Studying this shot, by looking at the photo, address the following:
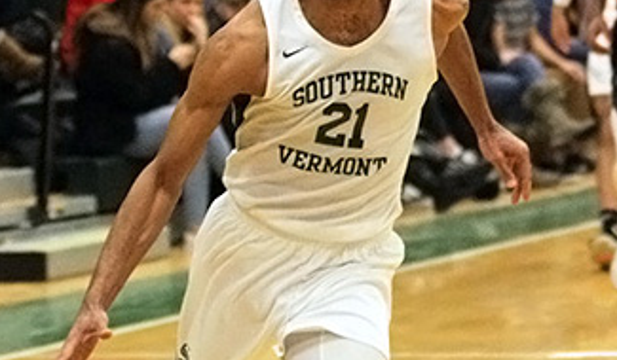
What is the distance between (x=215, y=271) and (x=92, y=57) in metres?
7.00

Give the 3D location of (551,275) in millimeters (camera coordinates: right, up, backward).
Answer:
(1275, -503, -12534)

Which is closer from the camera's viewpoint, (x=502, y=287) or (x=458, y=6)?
(x=458, y=6)

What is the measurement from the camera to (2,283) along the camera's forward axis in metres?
12.6

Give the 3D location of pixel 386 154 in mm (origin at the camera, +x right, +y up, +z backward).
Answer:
(199, 65, -6105)

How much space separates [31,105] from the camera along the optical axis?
13757 millimetres

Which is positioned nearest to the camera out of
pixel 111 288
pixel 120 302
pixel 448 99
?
pixel 111 288

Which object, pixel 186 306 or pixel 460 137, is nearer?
pixel 186 306

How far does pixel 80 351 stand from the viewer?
5.75 meters

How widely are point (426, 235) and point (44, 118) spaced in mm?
2346

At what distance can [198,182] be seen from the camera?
43.1 feet

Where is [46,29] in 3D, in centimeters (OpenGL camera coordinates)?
(-145, 84, -1327)

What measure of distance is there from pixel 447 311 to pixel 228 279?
5.44 meters

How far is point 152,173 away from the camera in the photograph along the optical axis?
5.87 meters

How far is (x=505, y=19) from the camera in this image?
15882mm

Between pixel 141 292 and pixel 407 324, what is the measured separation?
5.44 feet

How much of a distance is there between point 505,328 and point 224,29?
17.5ft

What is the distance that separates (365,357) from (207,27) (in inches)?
319

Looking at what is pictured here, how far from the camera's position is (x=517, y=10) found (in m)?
16.0

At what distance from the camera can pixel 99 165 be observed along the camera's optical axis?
1354 cm

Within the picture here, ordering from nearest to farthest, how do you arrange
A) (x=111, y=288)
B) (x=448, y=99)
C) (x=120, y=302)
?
(x=111, y=288) < (x=120, y=302) < (x=448, y=99)

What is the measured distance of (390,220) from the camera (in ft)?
20.4

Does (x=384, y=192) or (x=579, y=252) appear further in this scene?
(x=579, y=252)
